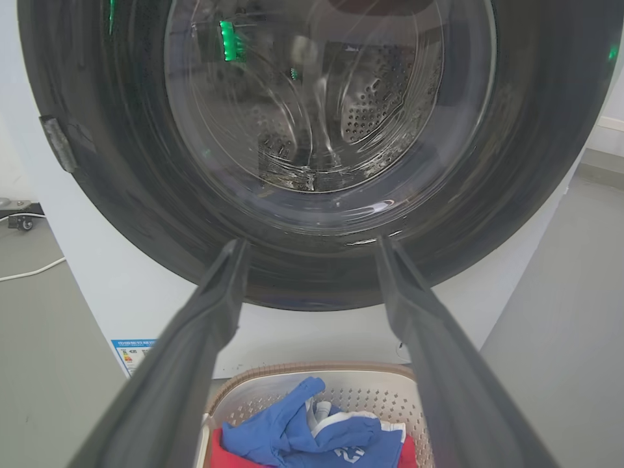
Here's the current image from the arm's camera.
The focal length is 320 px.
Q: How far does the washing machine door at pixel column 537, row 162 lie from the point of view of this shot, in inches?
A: 11.9
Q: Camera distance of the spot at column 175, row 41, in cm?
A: 27.5
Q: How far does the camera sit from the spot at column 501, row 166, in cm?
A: 31.3
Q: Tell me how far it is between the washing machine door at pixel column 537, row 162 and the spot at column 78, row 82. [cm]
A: 41.3
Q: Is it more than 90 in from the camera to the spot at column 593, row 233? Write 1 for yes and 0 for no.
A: 0
